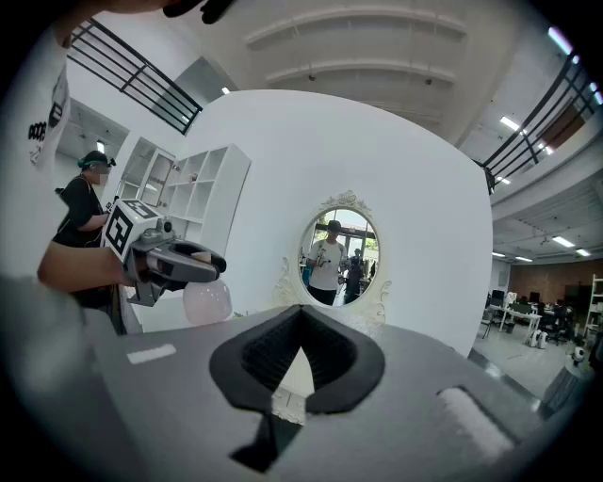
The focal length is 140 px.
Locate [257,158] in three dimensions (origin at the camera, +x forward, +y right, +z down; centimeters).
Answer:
(108.2, -36.7, -68.0)

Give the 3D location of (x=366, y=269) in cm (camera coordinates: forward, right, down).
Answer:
(72.9, 35.3, 16.8)

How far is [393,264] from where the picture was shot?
668 millimetres

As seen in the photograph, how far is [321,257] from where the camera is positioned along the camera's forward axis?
82.5 centimetres

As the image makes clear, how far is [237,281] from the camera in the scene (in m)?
0.956

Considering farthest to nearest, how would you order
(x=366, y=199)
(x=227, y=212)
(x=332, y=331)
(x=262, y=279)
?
1. (x=227, y=212)
2. (x=262, y=279)
3. (x=366, y=199)
4. (x=332, y=331)

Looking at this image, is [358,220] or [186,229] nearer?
[358,220]

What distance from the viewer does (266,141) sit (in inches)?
42.88

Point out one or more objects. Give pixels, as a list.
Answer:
- bottle [207, 299]

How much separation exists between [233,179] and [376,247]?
1106 mm

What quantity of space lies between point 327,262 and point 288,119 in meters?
1.266

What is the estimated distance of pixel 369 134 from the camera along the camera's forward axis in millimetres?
799

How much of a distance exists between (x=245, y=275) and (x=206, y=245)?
34.9cm

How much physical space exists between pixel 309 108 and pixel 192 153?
1.784 metres

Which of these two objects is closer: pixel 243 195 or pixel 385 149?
pixel 385 149

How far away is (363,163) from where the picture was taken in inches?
30.89

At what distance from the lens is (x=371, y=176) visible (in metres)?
0.759

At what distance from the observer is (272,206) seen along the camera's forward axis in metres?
0.951
